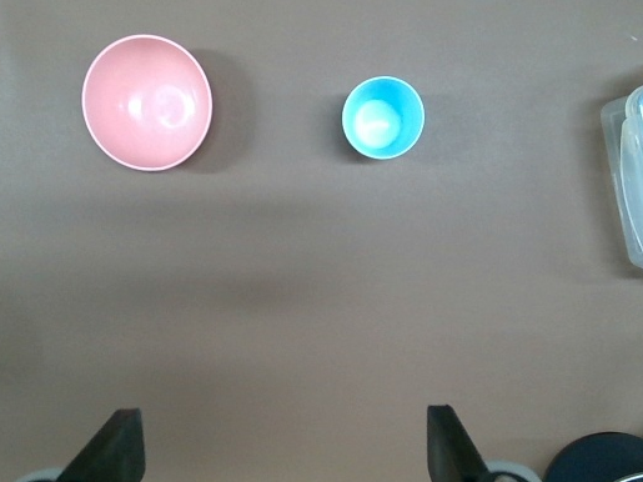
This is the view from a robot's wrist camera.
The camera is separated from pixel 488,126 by 21 inches.
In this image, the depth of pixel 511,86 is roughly 21 inches.
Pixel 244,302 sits 23 inches from the camera.
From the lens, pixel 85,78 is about 21 inches away.
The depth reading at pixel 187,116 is 21 inches.
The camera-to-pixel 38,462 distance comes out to 24 inches.
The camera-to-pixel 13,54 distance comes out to 21 inches.
